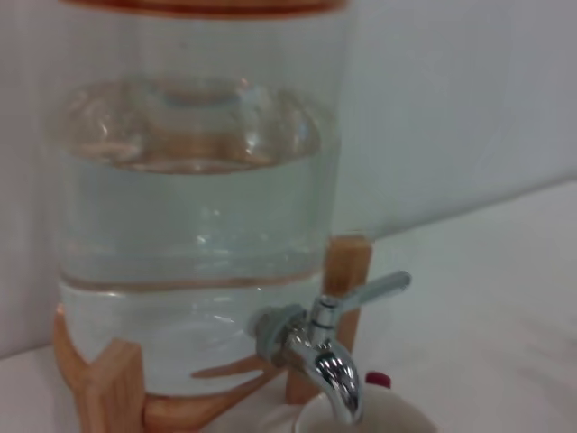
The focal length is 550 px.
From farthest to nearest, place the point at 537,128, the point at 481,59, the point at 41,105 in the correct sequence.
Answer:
the point at 537,128 → the point at 481,59 → the point at 41,105

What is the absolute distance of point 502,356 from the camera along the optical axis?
435 mm

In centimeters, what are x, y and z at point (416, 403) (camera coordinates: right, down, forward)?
(9.4, 13.0, 38.9)

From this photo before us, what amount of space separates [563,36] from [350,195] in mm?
289

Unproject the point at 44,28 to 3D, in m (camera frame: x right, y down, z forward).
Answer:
(-0.135, -0.109, 0.316)

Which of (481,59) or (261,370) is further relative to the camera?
(481,59)

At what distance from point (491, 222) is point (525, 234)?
0.04m

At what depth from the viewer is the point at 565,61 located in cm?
60.4

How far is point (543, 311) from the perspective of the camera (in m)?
0.49

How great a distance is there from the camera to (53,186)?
0.36 metres

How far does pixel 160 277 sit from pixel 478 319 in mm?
300

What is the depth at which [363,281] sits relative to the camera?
33.5 cm

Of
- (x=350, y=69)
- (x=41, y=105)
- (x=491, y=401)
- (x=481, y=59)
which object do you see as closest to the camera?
(x=41, y=105)

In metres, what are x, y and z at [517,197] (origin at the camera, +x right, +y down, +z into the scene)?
(0.285, -0.027, 0.674)

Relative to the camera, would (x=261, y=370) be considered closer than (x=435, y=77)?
Yes

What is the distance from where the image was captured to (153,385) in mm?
280

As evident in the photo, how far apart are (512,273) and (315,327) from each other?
13.69 inches

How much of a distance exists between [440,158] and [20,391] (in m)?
0.44

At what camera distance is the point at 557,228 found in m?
0.61

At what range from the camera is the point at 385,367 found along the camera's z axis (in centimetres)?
41.6

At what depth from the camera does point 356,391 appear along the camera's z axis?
25.1 cm

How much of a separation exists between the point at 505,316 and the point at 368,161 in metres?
0.18

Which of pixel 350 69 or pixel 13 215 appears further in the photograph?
pixel 350 69
